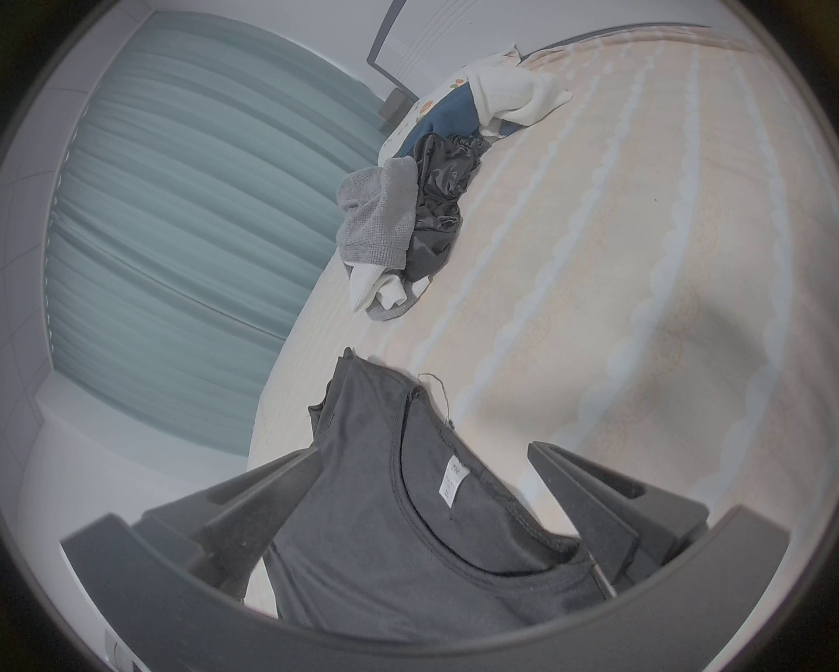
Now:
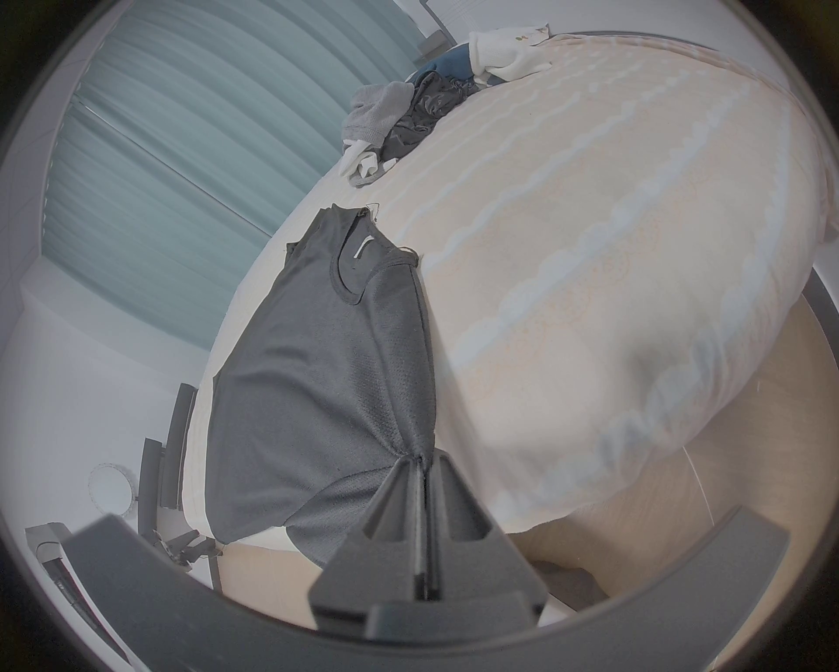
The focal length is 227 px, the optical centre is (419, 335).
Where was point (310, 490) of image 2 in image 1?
out of view
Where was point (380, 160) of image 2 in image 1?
[406, 283]
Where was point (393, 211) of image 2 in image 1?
[486, 418]
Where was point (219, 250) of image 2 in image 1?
[231, 358]
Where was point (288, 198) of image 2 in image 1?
[291, 297]
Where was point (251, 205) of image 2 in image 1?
[255, 310]
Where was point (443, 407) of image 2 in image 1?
out of view
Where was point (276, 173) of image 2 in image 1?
[273, 274]
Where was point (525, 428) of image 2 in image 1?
out of view
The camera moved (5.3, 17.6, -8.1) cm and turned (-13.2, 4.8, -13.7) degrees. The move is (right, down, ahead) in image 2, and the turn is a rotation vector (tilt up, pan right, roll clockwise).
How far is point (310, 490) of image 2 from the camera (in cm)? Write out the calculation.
Same point in image 1: out of view, so can't triangulate
Estimated depth ≈ 14.1 cm
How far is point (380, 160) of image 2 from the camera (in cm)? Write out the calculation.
Same point in image 1: (406, 283)
Lens distortion: too large to triangulate
Estimated depth ≈ 34.1 cm
